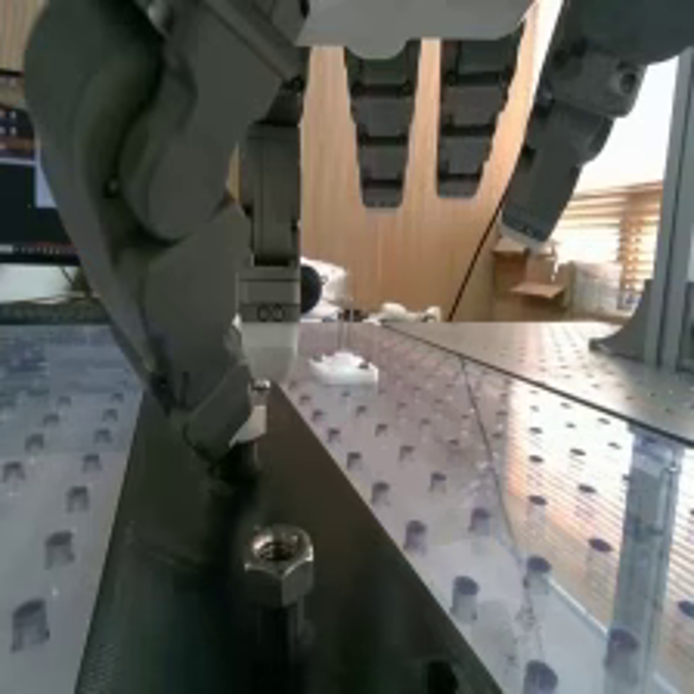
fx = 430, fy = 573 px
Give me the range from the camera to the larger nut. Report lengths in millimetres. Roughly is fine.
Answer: 77 mm
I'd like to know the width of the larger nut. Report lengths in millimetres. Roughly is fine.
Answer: 12 mm
